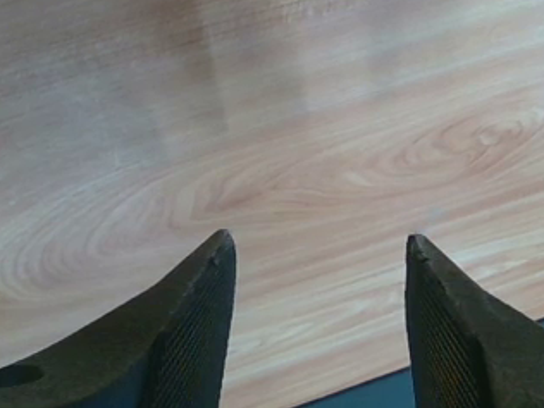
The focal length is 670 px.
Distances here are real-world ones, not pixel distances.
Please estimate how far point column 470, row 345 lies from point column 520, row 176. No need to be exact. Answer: 147 mm
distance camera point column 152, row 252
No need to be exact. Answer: 195 mm
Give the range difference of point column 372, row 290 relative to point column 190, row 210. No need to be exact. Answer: 69 mm
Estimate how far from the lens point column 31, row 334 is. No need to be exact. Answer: 212 mm
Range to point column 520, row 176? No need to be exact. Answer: 220 mm
